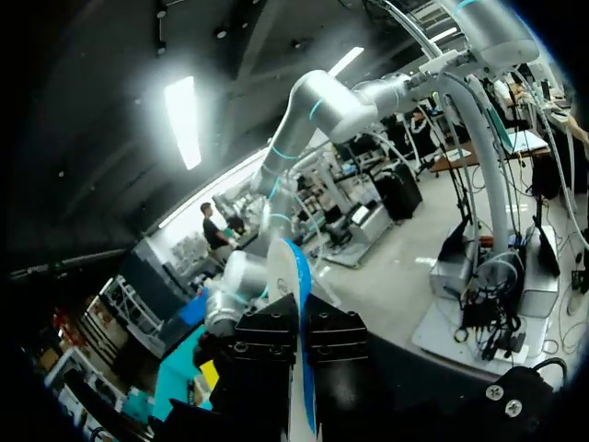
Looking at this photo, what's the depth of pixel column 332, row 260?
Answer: 85.0 inches
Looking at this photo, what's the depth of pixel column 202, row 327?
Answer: 22.6 inches
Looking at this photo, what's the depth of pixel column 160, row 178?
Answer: 132.0 inches
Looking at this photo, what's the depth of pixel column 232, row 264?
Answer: 16.0 inches
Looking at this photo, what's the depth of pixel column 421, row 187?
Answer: 91.6 inches
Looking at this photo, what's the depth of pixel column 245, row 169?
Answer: 187.9 inches
